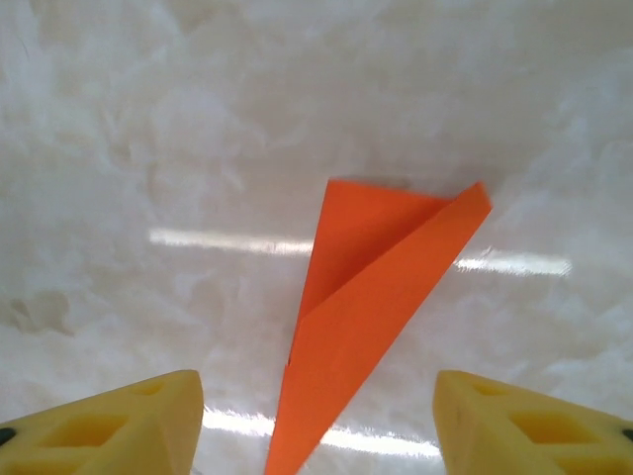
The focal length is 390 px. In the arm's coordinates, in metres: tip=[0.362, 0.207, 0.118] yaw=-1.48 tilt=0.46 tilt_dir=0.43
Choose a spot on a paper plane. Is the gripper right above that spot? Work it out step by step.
Paper plane: pixel (381, 287)
Where the gripper would land: (350, 309)
Gap right in the picture: about 0.015 m
Gap up in the picture: about 0.012 m
Picture right, in the arm's axes = (cos(yaw), sin(yaw)) = (cos(-1.48), sin(-1.48)) = (0.091, -0.996)
Picture up, in the arm's axes = (-sin(yaw), cos(yaw)) = (0.996, 0.091)
Move = gap right * picture right + gap up * picture up = 0.015 * (0.091, -0.996) + 0.012 * (0.996, 0.091) = (0.013, -0.014) m
New position = tip + move = (0.362, 0.207) + (0.013, -0.014) = (0.375, 0.193) m
Length of the move = sqrt(0.013^2 + (-0.014)^2) = 0.019 m
Lined up (within 0.02 m)? 0.019 < 0.02, so yes
